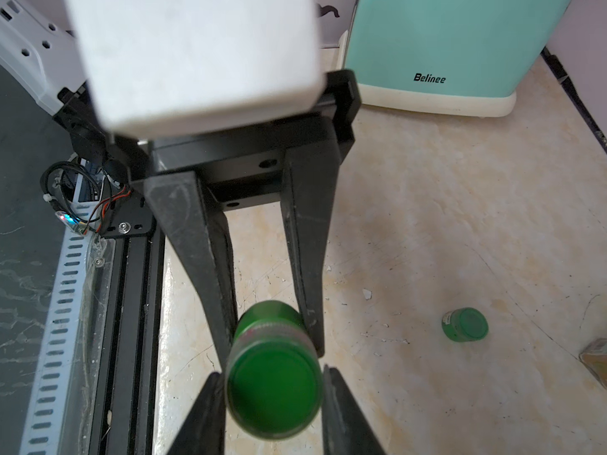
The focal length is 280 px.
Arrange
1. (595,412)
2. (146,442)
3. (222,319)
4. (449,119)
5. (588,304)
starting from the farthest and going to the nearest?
(449,119)
(588,304)
(595,412)
(146,442)
(222,319)

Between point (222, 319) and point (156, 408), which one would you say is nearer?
point (222, 319)

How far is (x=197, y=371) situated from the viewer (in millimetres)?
310

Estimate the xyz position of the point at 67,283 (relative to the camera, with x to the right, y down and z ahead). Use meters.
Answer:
(-0.297, 0.066, 0.321)

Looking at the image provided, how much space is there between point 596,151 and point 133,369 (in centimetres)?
75.4

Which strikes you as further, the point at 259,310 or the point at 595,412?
the point at 595,412

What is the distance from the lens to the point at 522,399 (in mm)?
352

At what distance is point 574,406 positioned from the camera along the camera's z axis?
0.358 meters

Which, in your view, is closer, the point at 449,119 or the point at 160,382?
the point at 160,382

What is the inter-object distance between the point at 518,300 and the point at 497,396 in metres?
0.118

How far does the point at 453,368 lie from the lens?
0.354 m

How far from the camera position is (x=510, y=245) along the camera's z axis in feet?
1.417

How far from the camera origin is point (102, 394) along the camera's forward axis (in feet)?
0.936

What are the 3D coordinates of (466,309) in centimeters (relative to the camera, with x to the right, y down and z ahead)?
(18.2, 8.7, 34.8)

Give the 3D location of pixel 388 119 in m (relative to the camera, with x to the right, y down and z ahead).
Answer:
(0.139, -0.170, 0.497)

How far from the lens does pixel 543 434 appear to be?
1.119ft

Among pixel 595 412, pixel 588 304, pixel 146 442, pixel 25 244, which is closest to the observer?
pixel 146 442

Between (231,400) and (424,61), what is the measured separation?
0.473 metres

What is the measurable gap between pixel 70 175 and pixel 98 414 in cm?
30.2

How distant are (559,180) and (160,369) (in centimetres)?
62.4

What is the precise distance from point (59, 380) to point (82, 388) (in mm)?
28

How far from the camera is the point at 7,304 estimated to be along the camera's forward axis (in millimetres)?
300

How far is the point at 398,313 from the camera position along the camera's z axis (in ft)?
1.214
